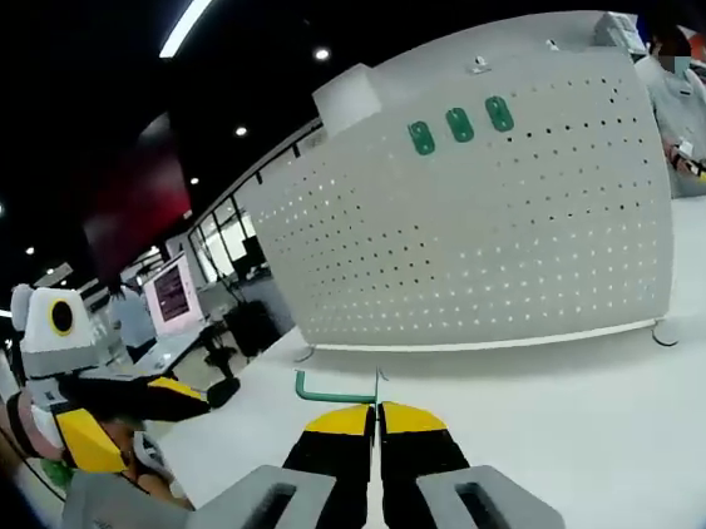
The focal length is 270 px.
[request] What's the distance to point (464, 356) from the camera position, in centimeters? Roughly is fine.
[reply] about 36 cm
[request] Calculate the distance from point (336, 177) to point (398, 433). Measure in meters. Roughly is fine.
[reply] about 0.37 m
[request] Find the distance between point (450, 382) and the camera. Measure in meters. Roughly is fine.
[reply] about 0.32 m
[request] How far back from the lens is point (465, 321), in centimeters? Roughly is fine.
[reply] about 36 cm
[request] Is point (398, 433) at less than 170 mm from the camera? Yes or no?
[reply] yes
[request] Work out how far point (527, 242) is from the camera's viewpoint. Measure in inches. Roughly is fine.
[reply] about 11 in
